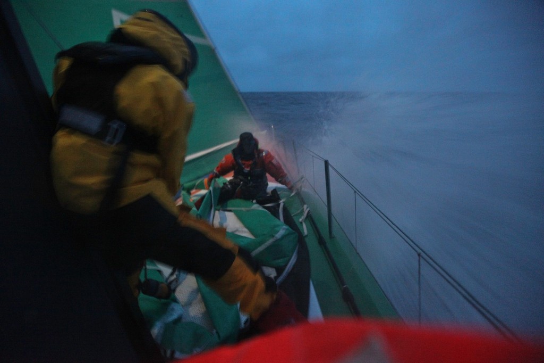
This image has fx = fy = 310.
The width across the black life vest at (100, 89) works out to 0.38 m.
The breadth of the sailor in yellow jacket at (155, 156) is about 0.60 m.
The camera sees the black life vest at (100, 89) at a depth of 1.17 m.
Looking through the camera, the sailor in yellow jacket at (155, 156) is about 1.34 m away.
